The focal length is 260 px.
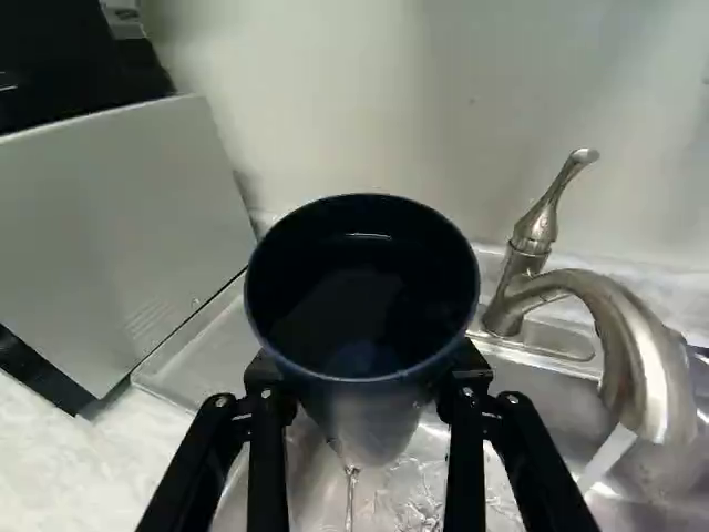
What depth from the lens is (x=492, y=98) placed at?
0.34m

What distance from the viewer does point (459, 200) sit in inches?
16.91

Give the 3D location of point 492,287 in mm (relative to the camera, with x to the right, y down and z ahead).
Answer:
(225, 19, 464)

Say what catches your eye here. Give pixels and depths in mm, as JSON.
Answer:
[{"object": "dark blue cup", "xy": [361, 299], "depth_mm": 154}, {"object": "tray", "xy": [201, 360], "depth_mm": 407}, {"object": "faucet", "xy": [636, 345], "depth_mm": 166}]

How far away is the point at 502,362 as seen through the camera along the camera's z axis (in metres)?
0.39

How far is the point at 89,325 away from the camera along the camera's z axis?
0.31m

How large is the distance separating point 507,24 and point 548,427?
0.56 meters

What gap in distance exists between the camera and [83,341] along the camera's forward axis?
0.31 m

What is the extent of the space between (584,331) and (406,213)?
450 millimetres

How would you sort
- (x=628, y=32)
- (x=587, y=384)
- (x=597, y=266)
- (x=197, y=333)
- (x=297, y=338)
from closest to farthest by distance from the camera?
(x=297, y=338)
(x=628, y=32)
(x=587, y=384)
(x=597, y=266)
(x=197, y=333)

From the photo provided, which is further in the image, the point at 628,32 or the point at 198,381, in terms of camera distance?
the point at 198,381

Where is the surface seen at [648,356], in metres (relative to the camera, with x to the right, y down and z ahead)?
(0.179, 0.050, 0.161)

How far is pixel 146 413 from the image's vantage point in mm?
347

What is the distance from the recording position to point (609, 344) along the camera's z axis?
17.6cm

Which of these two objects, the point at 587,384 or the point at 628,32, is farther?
the point at 587,384

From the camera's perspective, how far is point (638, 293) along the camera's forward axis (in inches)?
15.33

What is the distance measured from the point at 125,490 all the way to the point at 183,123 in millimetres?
460

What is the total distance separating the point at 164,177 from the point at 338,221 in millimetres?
362
